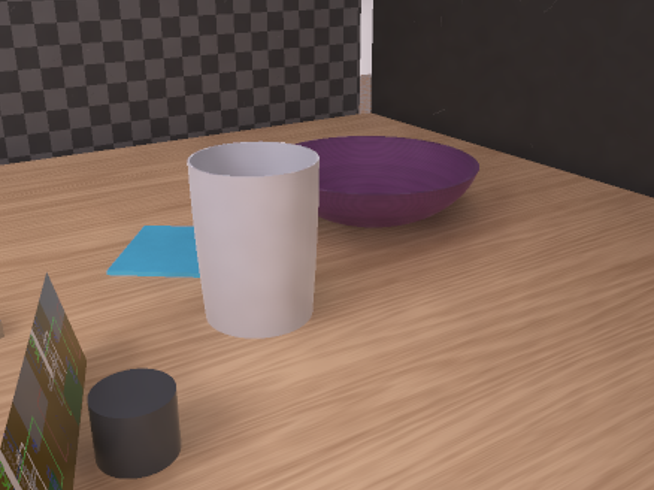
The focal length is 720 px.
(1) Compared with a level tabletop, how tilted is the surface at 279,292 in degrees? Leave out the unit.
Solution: 86
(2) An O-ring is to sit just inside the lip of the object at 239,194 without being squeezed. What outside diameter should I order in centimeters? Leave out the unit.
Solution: 6.7
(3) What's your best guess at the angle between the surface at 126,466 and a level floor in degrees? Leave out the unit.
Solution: 90
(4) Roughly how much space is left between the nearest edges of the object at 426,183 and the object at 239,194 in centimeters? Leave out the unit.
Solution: 7.0
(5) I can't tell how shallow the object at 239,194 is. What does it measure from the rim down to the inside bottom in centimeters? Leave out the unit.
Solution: 8.6
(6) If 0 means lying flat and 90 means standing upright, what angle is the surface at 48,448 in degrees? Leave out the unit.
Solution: 76
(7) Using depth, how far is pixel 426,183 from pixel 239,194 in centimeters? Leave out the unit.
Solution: 27.6
